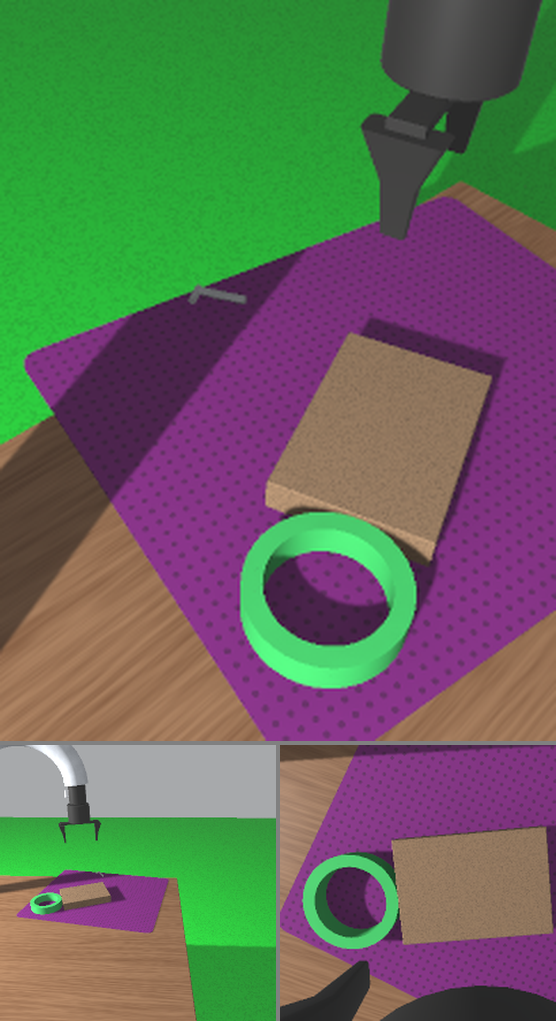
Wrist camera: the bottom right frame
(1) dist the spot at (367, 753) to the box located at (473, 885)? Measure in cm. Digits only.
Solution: 18.1
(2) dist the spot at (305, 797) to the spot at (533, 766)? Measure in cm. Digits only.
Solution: 25.2
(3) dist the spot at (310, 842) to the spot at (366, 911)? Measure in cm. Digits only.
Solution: 9.9
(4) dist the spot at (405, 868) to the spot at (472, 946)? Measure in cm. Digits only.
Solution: 12.0
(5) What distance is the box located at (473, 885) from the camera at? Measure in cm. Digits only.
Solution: 30.8
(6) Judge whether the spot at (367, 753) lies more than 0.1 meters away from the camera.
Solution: yes
